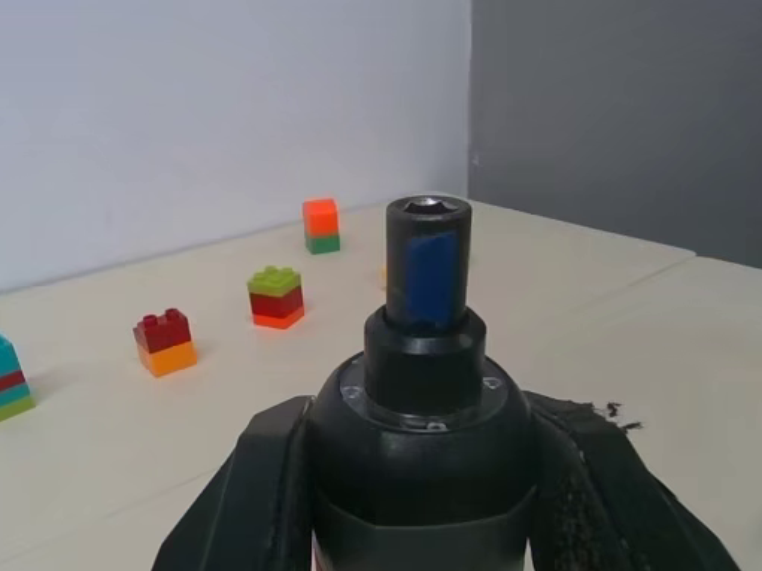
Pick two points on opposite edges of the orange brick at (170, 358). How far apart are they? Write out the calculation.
Real size ≈ 3.6 cm
Edge pixels: (143, 361), (196, 357)
Apparent size = √((196 - 143)² + (361 - 357)²) = 53 px
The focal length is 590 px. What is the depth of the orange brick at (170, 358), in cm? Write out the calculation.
Distance from the camera = focal length · real size / apparent size = 590 · 3.6 / 53 = 40.1 cm
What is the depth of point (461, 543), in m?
0.077
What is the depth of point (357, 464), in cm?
7.7
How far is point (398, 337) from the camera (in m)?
0.077
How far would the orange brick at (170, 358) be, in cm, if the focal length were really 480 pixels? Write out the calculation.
Distance from the camera = focal length · real size / apparent size = 480 · 3.6 / 53 = 32.6 cm
